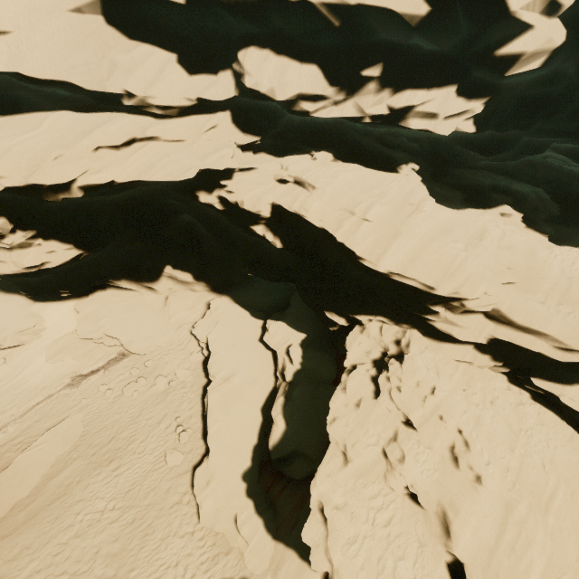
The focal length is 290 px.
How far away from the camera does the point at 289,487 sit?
11445 mm

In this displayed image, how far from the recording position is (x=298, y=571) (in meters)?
9.77

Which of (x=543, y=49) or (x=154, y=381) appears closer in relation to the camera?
(x=543, y=49)

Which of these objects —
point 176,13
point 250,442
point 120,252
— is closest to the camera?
point 176,13

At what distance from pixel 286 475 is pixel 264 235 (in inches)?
394

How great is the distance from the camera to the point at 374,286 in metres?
12.5

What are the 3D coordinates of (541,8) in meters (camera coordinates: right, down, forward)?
(6.89, -7.68, 7.92)

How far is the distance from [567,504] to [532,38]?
1387cm

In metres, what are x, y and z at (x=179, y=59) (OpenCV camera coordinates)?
(-3.87, -8.11, 10.20)

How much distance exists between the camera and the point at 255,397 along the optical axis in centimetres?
1525

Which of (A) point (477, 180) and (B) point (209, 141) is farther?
(A) point (477, 180)

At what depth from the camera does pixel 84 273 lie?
1877cm

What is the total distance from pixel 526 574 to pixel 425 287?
7861 mm

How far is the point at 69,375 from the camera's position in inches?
720

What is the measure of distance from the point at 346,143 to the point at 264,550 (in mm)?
16106

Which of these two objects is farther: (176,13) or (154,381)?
(154,381)

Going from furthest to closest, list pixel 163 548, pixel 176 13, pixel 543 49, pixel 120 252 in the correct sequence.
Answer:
pixel 120 252 > pixel 163 548 > pixel 176 13 > pixel 543 49

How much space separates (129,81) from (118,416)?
15618 mm

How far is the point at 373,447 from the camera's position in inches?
373

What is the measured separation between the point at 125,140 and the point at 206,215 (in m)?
5.61

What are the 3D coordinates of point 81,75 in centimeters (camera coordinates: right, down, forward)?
(-672, -692, 937)

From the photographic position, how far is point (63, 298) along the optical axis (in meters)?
21.1

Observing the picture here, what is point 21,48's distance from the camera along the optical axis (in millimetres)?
8703
